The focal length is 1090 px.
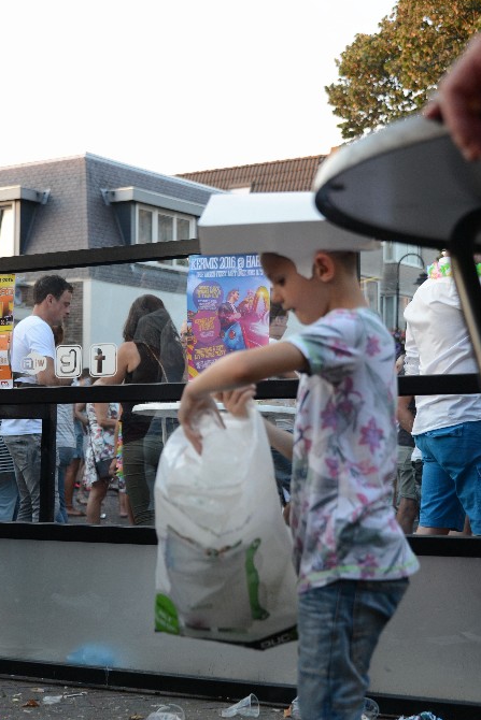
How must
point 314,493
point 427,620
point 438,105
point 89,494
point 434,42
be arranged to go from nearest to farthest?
point 438,105
point 314,493
point 427,620
point 89,494
point 434,42

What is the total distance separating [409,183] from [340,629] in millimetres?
1230

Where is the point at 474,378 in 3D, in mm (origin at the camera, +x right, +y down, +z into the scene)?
(969, 78, 4508)

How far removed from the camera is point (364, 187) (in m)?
1.65

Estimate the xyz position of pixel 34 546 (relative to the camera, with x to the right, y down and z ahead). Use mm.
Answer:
(-996, 905, 5282)

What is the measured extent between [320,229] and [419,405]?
221 cm

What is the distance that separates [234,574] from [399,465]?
7.47 feet

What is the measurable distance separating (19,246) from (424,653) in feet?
129

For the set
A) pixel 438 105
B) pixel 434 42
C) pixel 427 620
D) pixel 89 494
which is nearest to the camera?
pixel 438 105

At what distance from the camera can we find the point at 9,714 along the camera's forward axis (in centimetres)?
461

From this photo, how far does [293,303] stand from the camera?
273cm

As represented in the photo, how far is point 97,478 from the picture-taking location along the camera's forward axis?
17.4ft

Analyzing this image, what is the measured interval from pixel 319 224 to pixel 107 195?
3930 cm

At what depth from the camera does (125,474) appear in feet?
17.3

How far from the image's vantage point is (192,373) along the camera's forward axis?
5.03 meters

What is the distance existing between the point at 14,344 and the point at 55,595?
1.27 meters

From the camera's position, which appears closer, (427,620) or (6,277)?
(427,620)

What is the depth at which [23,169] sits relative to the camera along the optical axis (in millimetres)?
43481

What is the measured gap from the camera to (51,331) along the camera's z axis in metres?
5.41

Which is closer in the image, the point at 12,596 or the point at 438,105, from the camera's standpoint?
the point at 438,105

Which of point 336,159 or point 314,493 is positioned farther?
point 314,493

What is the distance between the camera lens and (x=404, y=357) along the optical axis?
4.75 metres

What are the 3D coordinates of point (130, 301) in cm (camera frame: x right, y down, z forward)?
(-52, -28, 520)
